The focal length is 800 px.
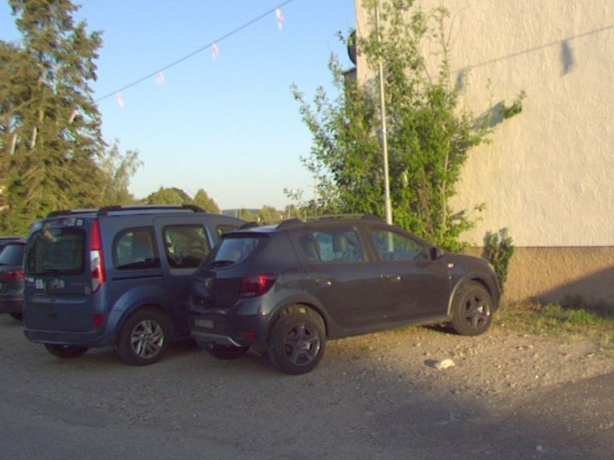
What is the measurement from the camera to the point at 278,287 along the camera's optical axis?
833cm

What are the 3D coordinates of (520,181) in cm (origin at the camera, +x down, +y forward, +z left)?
(-78, 1269, -350)

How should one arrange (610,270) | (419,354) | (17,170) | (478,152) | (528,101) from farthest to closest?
(17,170)
(478,152)
(528,101)
(610,270)
(419,354)

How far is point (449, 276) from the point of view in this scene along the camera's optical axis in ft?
31.0

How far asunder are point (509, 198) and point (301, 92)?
4308 millimetres

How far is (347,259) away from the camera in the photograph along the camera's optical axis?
28.9ft

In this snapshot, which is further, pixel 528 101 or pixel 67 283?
pixel 528 101

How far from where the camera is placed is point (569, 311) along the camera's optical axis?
10959 mm

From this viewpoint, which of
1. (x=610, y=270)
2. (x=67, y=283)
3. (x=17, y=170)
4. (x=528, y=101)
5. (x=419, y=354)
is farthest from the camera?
(x=17, y=170)

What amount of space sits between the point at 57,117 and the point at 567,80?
50.5m

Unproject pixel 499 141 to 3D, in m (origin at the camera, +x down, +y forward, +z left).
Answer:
(-1.46, 13.16, -3.26)

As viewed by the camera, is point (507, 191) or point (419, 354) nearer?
point (419, 354)

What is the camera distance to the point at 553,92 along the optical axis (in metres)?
12.0

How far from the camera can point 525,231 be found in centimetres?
1262

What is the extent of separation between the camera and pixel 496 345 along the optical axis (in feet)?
29.2

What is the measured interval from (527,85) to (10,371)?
8359 millimetres

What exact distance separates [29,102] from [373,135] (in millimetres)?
53410

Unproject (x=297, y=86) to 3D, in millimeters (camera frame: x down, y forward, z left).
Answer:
(-2542, 14752, 124)

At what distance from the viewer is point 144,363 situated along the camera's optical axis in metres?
9.68

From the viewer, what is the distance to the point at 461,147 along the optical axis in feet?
44.1

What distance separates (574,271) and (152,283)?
6.12 m

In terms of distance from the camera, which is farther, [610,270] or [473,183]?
[473,183]

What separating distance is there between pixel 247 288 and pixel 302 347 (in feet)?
2.73
